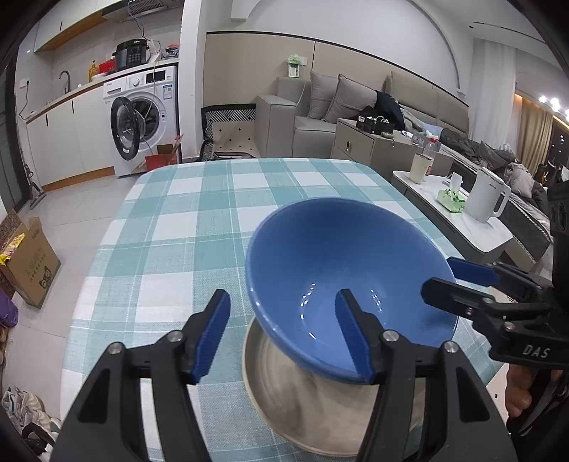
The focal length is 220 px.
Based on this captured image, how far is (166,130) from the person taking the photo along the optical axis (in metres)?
1.326

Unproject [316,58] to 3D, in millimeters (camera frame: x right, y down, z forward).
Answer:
(333, -1750, 1607)

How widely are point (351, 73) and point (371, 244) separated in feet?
7.851

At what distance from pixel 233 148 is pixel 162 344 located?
2.124m

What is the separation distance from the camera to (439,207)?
0.702 meters

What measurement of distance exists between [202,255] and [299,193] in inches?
9.90

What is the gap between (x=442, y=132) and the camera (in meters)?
1.702

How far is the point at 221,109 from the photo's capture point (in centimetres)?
178.8

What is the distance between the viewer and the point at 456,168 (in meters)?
1.308

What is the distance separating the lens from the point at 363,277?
20.5 cm

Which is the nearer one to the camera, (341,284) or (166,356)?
(166,356)

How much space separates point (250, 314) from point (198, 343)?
0.172 m

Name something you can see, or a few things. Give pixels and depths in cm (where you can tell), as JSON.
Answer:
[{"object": "table", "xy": [213, 213], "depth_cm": 37.9}, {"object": "grey plate", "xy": [295, 409], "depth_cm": 14.2}, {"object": "blue bowl", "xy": [341, 284]}]

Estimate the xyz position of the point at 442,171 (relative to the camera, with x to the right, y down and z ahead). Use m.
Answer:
(1.031, -0.415, 1.087)

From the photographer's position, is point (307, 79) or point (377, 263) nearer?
point (377, 263)

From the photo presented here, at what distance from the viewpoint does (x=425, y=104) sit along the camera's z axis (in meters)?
1.941

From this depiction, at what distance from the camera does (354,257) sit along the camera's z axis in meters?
0.211

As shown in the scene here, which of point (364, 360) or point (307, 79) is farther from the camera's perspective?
point (307, 79)
